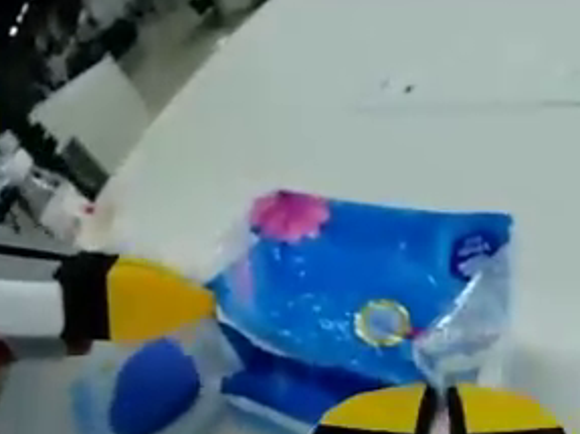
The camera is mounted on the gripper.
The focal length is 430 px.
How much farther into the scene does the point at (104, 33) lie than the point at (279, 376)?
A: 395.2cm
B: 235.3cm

A

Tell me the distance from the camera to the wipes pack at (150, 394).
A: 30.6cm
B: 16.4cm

A

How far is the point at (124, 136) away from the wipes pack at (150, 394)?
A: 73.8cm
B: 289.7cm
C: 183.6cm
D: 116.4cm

C

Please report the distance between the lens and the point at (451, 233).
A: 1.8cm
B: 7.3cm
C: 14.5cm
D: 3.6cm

C

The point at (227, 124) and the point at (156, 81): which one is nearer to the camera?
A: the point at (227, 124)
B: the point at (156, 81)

A

